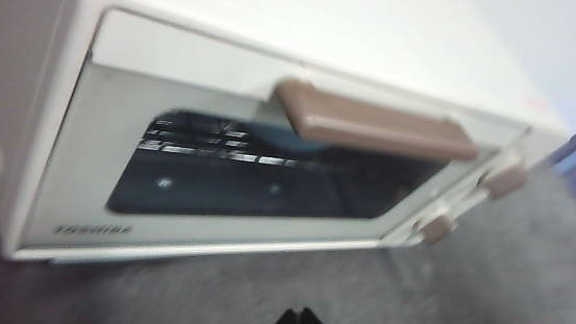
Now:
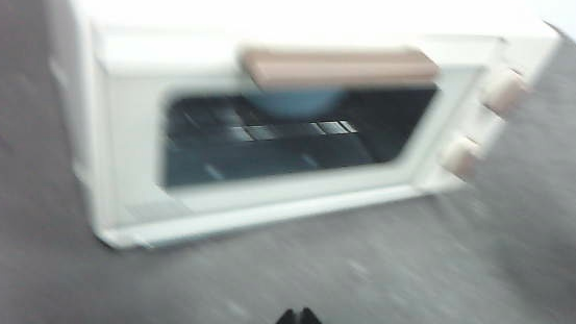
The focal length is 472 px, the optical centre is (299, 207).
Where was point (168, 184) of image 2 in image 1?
[121, 201]
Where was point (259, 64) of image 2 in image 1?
[301, 103]
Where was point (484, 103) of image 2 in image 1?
[483, 183]
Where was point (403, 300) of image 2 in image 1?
out of view
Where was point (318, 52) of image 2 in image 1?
[361, 101]
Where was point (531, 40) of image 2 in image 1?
[552, 135]
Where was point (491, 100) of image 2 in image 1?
[489, 181]
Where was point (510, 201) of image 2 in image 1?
[454, 267]
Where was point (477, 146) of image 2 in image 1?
[454, 217]
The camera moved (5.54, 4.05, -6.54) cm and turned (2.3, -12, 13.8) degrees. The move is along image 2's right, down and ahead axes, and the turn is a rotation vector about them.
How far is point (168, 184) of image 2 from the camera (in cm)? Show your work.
In image 1: (121, 201)
Lens distortion: small
With the camera's turn undone = (121, 201) rotated by (-2.3, 12, -13.8) degrees = (232, 249)
Parallax in y = 249 - 184 = 65 px
Pixels from centre = 249 - 207 = 42 px
Depth = (focal length * move down - pixels from centre * move ahead) / parallax = (472 * 4.05 - 42 * (-6.54)) / 65 = (1911.6 - (-274.68)) / 65 = 2186.28 / 65 = 33.6 cm
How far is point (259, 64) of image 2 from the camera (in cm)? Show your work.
In image 1: (301, 103)
Lens distortion: small
With the camera's turn undone = (301, 103) rotated by (-2.3, 12, -13.8) degrees = (377, 112)
Parallax in x = 377 - 259 = 118 px
Pixels from centre = 377 - 299 = 78 px
Depth = (focal length * move right - pixels from centre * move ahead) / parallax = (472 * 5.54 - 78 * (-6.54)) / 118 = (2614.88 - (-510.12)) / 118 = 3125 / 118 = 26.5 cm
